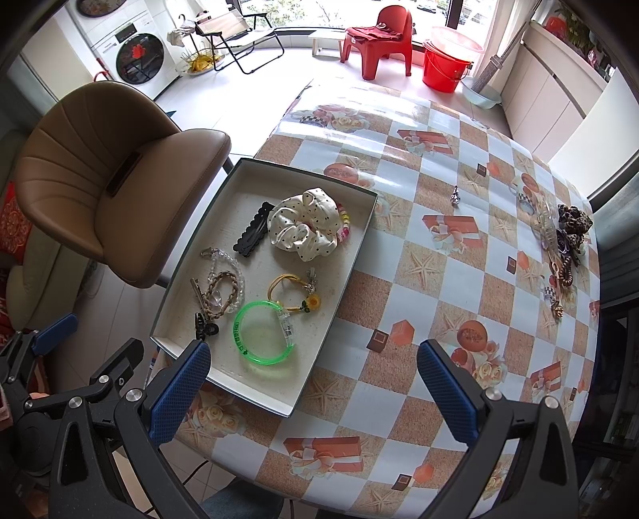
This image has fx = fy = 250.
Input: what depth is the checked tablecloth near (439, 280) at
Options: 29.6 cm | 17.8 cm | 10.8 cm
Output: 29.6 cm
Input: How far is the white dotted scrunchie near (304, 230) to the spot at pixel (167, 329)?
Options: 16.4 cm | 23.5 cm
Output: 23.5 cm
Input: How much distance separates the camera from the shallow grey tray near (224, 192)?
Options: 32.8 cm | 51.2 cm
Output: 32.8 cm
Input: What's the distance from my viewpoint to the white dotted scrunchie near (304, 230)?
Options: 28.3 cm | 14.1 cm
Output: 28.3 cm
